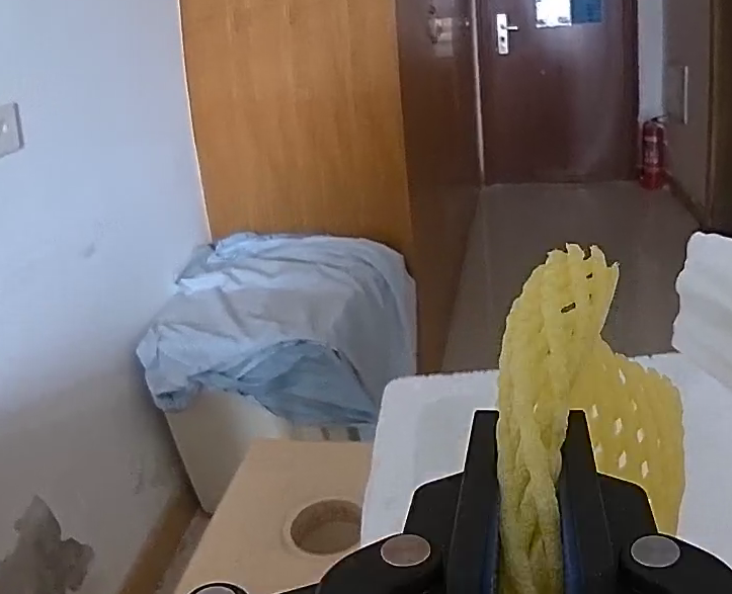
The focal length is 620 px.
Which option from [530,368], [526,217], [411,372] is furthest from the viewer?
[526,217]

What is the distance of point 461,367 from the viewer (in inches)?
79.65

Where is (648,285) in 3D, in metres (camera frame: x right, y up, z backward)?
(1.143, 0.040, -2.354)

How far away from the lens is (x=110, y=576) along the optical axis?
3.848 feet

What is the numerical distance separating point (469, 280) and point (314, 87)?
1.35 meters

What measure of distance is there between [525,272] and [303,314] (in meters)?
1.56

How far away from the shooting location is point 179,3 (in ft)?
4.88

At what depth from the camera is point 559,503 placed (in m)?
0.09

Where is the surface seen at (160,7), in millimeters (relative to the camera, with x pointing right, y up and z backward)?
(-560, 705, -1406)

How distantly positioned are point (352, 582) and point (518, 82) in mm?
3988

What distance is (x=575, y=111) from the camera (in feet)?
12.09

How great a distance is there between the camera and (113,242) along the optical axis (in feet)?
4.30

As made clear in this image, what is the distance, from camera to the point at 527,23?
3.53 m

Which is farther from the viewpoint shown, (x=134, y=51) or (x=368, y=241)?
(x=368, y=241)

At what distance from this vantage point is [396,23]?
140.8cm

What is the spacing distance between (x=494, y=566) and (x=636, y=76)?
406.4 centimetres

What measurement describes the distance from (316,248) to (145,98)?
0.58 m

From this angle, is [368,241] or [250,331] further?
[368,241]

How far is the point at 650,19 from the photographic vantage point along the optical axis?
3328mm

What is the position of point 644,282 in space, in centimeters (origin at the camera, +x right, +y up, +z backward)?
(113.7, 5.3, -238.1)

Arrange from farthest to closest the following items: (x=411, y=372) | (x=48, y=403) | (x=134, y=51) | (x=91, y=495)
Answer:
(x=411, y=372) → (x=134, y=51) → (x=91, y=495) → (x=48, y=403)

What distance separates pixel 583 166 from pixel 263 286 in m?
2.98
